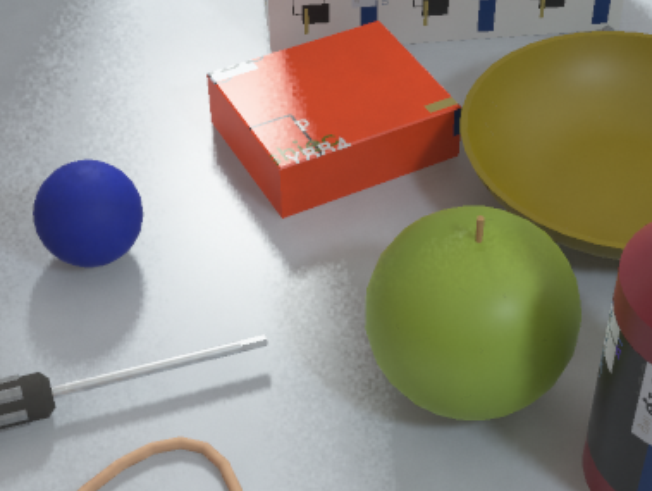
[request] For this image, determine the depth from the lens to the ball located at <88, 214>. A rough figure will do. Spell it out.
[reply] Twenty inches
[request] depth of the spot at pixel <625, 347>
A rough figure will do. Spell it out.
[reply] Sixteen inches
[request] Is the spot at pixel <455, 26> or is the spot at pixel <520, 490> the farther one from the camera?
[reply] The spot at pixel <455, 26>
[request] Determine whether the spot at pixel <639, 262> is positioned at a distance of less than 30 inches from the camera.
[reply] Yes
